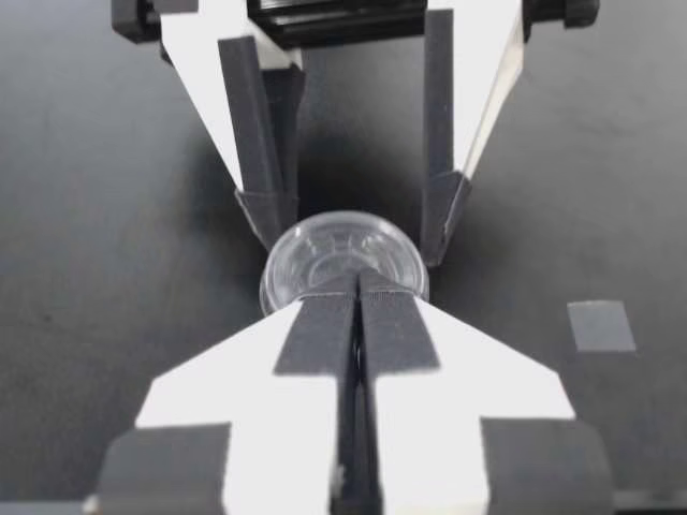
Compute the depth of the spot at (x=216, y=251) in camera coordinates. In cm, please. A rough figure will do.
~22 cm.
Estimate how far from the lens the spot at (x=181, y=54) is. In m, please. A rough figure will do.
~0.17 m.
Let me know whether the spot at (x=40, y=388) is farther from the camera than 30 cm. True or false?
False.
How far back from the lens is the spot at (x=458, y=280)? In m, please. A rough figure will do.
~0.22 m.
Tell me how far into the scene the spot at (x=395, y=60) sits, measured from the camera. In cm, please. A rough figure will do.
~28 cm.
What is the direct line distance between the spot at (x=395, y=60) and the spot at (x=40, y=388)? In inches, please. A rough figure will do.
~7 in.
